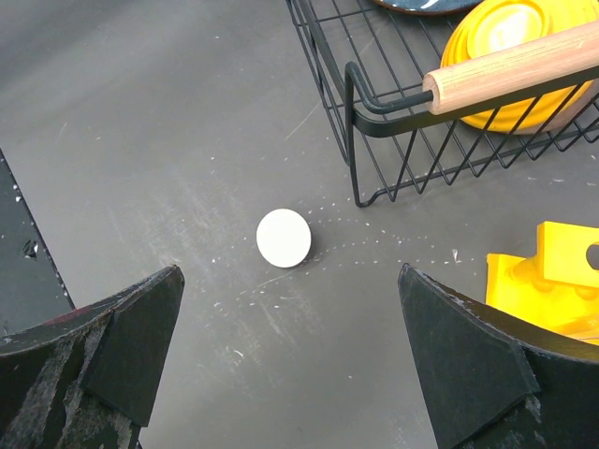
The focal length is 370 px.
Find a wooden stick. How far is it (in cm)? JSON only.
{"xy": [562, 53], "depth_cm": 15.1}
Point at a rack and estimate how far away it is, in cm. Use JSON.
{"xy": [372, 51], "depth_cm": 40.0}
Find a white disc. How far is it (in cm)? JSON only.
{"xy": [284, 238], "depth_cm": 33.2}
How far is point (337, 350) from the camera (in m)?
0.31
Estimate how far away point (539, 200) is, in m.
0.33
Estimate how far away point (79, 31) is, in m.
0.47
